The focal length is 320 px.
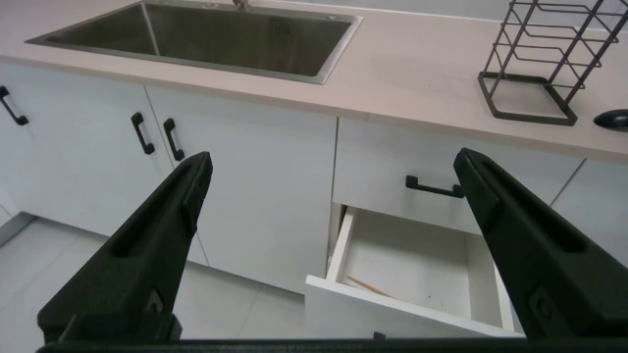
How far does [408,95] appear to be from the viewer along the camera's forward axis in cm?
54.7

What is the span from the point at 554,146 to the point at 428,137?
0.174 meters

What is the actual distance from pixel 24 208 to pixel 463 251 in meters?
1.438

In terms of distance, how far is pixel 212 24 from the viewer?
0.929 metres

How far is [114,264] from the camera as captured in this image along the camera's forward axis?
2.99 inches

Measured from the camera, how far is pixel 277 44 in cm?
91.6

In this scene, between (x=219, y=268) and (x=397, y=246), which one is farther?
(x=219, y=268)

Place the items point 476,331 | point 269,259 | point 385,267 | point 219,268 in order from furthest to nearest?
point 219,268 > point 269,259 > point 385,267 > point 476,331

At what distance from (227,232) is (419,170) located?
536 millimetres

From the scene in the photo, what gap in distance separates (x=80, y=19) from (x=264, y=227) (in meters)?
0.743

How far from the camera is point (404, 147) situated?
54.5 centimetres

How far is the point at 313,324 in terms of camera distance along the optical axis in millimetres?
630

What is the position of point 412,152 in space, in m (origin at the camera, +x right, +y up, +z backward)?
(0.171, 0.050, -0.548)

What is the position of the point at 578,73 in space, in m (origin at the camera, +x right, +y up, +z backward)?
(0.537, 0.220, -0.641)

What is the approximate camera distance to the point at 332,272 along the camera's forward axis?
611 millimetres

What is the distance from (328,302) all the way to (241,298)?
563 mm

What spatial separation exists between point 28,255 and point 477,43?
1.561 metres

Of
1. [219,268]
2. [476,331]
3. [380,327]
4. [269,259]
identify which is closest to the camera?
[476,331]

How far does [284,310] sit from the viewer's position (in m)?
1.018

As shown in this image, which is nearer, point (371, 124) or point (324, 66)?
point (371, 124)

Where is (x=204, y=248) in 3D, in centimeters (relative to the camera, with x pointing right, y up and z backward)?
(-32.0, -19.8, -94.9)

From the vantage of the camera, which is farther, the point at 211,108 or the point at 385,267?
the point at 385,267

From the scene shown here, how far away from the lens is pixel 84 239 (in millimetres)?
1178
